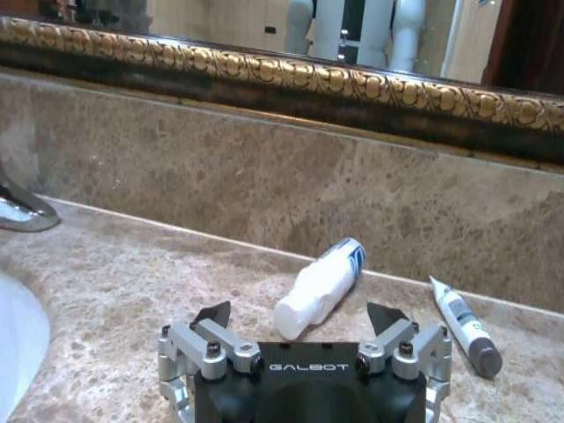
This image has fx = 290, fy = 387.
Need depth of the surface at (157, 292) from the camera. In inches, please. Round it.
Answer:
The depth is 11 inches.
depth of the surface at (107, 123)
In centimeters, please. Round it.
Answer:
38 centimeters from the camera.
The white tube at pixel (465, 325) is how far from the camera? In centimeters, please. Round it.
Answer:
27 centimeters or so.
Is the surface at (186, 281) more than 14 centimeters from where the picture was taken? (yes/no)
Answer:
yes
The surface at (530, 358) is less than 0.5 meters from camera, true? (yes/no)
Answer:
yes
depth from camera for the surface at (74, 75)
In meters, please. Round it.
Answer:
I'd say 0.38 meters.
